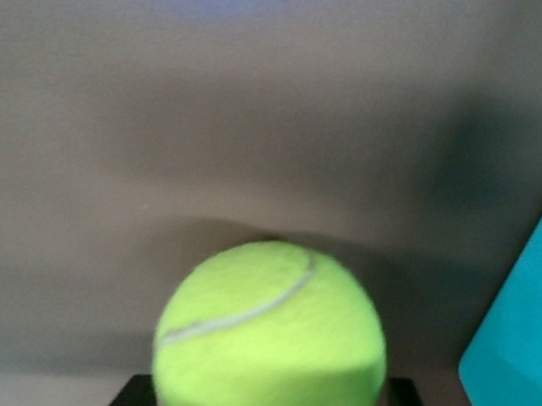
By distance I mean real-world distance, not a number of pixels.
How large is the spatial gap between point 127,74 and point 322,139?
2.20 inches

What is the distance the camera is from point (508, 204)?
0.159 metres

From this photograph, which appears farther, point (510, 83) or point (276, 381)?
point (510, 83)

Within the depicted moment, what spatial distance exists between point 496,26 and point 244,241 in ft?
0.319

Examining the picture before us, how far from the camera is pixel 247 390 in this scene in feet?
0.384

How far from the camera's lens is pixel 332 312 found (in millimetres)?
125

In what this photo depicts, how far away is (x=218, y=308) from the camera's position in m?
0.124

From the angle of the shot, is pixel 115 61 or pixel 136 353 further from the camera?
pixel 136 353

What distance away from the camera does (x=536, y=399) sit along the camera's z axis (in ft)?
0.449

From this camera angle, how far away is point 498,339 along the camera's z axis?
0.537ft

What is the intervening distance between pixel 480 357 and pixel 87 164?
0.476 ft

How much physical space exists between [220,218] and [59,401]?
87 millimetres

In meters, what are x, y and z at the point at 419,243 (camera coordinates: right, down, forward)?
(0.050, 0.014, 0.161)

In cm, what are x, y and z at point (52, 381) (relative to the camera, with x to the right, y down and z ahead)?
(-7.3, 5.9, 16.7)

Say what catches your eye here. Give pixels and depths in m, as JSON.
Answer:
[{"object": "ball", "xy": [271, 359], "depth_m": 0.117}]

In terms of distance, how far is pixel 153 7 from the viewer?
0.416 ft

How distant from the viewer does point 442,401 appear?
0.191 metres

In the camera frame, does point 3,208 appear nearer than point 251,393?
No
